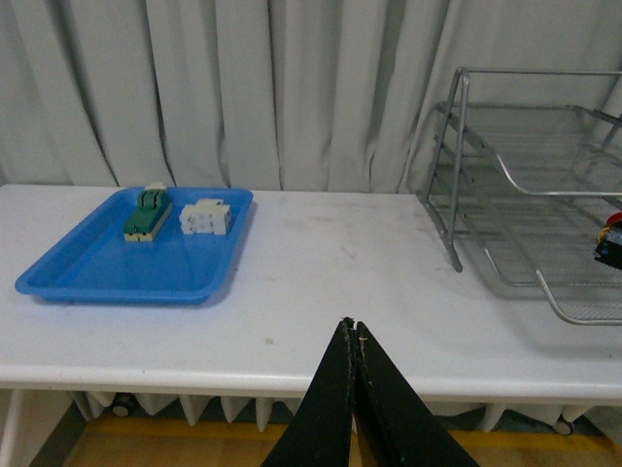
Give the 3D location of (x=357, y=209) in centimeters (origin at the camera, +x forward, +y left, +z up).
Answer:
(74.7, -8.9, 5.7)

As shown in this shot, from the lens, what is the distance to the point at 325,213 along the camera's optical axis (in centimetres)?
72.8

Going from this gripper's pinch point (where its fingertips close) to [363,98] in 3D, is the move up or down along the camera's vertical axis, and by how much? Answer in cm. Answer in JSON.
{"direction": "up", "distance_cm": 26.6}

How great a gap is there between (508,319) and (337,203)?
1.253 feet

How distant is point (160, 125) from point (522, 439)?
116.4 cm

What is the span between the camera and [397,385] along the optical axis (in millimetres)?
75

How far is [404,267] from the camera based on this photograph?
0.583 m

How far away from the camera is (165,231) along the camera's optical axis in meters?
0.659

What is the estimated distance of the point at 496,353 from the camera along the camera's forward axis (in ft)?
1.442

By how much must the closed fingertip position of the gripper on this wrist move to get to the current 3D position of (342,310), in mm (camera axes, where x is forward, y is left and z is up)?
(396, -32, -70)

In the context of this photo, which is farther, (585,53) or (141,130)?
(141,130)

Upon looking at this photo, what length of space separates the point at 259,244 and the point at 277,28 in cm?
35.7

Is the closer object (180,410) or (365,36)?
(365,36)

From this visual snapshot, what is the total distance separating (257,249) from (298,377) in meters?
0.257

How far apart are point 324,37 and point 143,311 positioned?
508 mm

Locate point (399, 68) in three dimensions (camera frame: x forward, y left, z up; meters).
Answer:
(0.646, -0.149, 0.285)

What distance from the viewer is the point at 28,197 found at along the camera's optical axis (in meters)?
0.772

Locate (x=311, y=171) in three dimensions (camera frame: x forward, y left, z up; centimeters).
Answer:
(78.1, -0.1, 13.6)

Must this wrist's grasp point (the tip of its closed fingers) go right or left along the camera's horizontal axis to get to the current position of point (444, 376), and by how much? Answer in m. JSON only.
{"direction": "right", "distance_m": 0.134}

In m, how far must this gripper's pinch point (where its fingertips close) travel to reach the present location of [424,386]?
0.345

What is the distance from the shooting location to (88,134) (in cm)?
73.4

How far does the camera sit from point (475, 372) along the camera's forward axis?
1.365ft

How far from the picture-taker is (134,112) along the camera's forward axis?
0.708m

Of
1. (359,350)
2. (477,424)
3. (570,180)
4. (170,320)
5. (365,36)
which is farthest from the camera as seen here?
(477,424)

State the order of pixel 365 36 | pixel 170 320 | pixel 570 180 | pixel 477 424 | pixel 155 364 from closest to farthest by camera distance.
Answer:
pixel 155 364 < pixel 170 320 < pixel 365 36 < pixel 570 180 < pixel 477 424

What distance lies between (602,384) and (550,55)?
1.666 feet

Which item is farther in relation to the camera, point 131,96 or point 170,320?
point 131,96
